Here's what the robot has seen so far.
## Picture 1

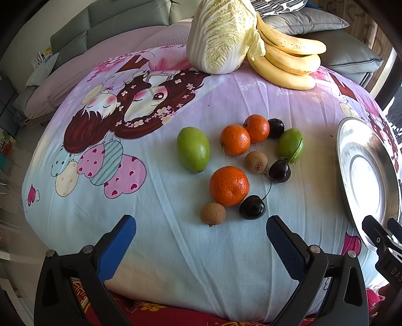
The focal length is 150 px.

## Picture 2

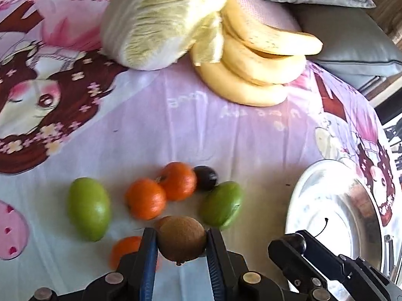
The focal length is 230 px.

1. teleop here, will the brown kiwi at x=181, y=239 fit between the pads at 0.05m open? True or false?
true
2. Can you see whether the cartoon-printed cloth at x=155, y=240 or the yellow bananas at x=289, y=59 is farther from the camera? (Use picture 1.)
yellow bananas
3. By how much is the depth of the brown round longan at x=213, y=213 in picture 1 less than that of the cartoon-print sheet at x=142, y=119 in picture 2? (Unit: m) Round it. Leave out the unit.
0.10
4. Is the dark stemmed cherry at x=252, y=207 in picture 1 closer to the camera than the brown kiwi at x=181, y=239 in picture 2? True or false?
false
